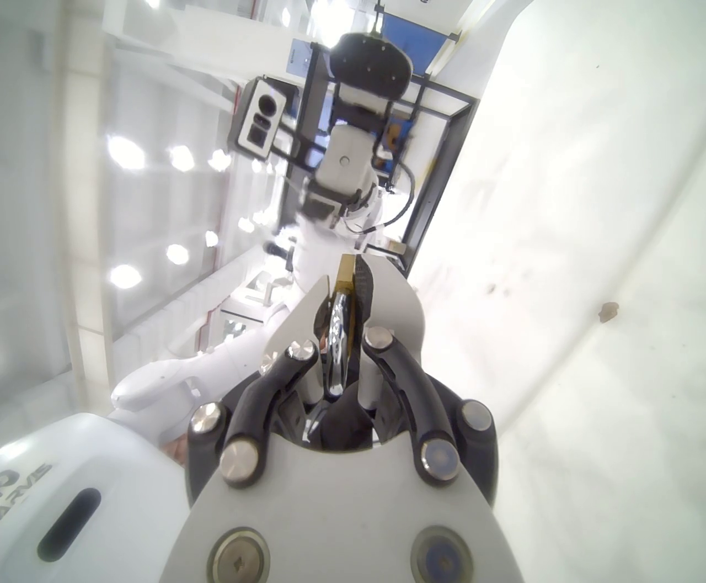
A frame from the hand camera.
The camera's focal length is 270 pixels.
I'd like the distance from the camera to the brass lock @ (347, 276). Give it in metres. 0.123 metres.
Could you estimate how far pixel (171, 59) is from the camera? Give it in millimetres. 2956 millimetres.
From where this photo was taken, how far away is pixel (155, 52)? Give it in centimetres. 286.5 centimetres.
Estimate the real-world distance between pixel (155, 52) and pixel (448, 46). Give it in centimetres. 342.5 centimetres.
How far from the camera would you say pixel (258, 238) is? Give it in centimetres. 622.8 centimetres.
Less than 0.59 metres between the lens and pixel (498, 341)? Yep.
